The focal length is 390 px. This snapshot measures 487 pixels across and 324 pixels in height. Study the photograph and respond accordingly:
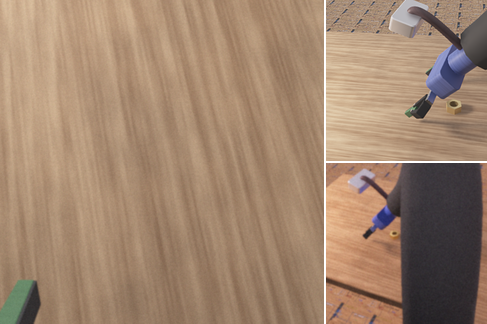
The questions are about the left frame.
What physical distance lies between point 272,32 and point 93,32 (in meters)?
0.093

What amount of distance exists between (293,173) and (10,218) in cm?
12.9

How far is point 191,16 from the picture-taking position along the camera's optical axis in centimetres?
20.2

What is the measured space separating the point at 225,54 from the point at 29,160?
4.29 inches

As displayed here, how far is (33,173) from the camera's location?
0.560ft

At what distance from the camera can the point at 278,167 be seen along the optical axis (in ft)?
0.598

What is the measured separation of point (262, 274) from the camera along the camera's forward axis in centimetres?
16.8

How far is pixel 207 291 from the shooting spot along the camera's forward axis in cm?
16.3

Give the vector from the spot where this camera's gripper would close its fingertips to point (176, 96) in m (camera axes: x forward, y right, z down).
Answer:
(0.046, -0.002, -0.080)

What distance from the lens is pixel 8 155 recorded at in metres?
0.172

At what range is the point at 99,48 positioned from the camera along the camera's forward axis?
0.628 feet

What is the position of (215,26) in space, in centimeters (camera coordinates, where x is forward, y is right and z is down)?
(20.1, 2.8, -7.0)

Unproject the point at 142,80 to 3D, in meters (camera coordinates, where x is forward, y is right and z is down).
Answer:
(0.189, -0.009, -0.040)

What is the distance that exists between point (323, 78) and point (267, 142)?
0.156 feet

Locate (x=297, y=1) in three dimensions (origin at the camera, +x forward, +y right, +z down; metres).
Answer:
(0.210, 0.073, -0.087)

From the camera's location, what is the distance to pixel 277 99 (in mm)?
192

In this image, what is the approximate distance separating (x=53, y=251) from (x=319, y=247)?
11.6 cm

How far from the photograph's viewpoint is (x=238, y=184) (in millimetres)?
178

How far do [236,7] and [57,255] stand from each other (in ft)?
0.504
